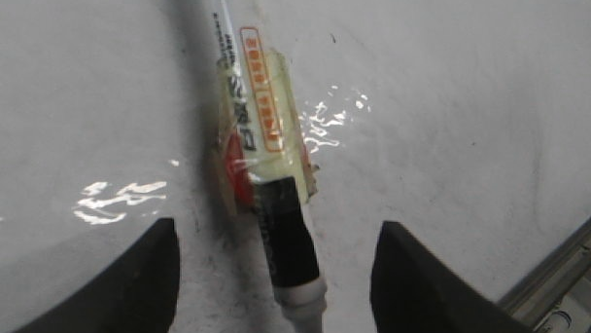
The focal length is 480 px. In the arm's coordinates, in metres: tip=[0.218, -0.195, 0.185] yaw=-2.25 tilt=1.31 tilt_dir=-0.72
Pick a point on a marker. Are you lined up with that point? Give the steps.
Marker: pixel (263, 153)
Going straight down, the gripper lands at: (269, 284)
Offset right in the picture ≈ -0.006 m
Offset up in the picture ≈ 0.021 m
Picture right, in the arm's axes = (cos(yaw), sin(yaw)) = (cos(-2.25), sin(-2.25)) = (-0.628, -0.778)
Picture up, in the arm's axes = (-sin(yaw), cos(yaw)) = (0.778, -0.628)
Move = offset right × picture right + offset up × picture up = -0.006 × (-0.628, -0.778) + 0.021 × (0.778, -0.628) = (0.020, -0.009) m
Target = tip + move = (0.218, -0.195) + (0.020, -0.009) = (0.238, -0.204) m
Length of the move = √(0.020² + (-0.009)²) = 0.022 m
Lined up (within 0.02 m)? 0.022 ≥ 0.02, so no
